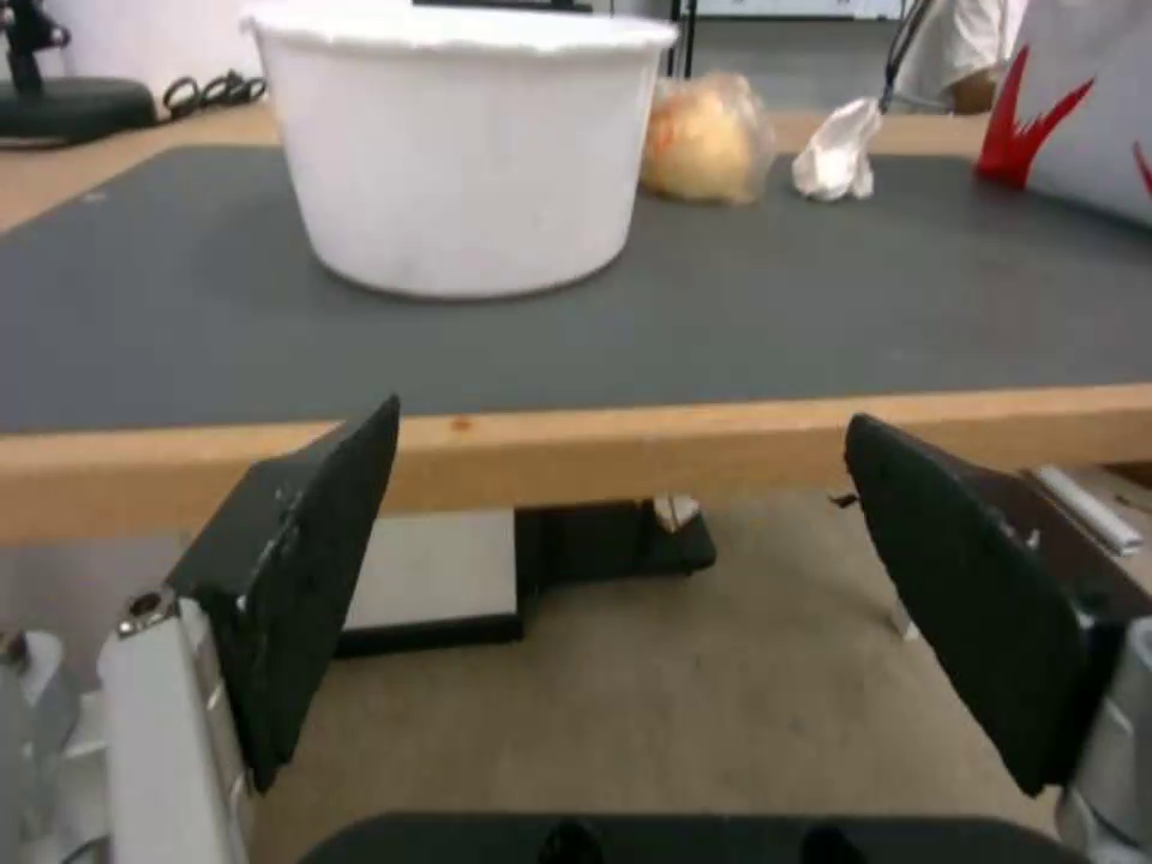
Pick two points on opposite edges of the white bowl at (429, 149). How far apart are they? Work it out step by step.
Physical size ≈ 18.1 cm
Opposite edges: (282, 140), (639, 164)
Size in pixels = √((639 − 282)² + (164 − 140)²) = 358 px
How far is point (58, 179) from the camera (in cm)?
43.4
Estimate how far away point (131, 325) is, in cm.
26.4
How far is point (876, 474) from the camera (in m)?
0.111
